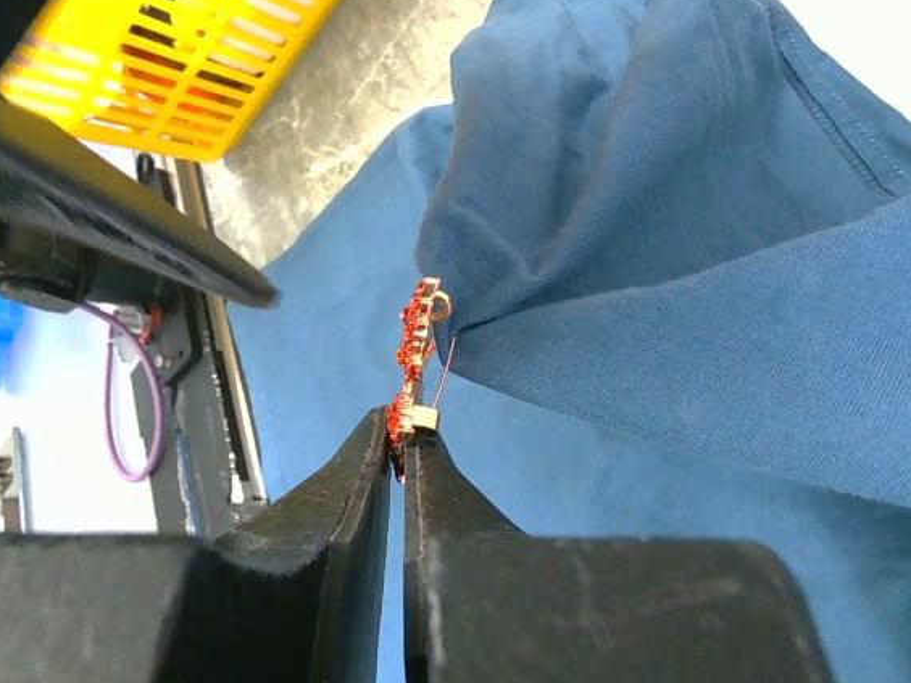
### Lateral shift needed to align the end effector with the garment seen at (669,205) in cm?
right by 8.9

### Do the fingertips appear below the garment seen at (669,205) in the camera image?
yes

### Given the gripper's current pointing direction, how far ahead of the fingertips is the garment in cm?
9.5

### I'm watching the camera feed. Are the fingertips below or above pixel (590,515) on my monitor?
above

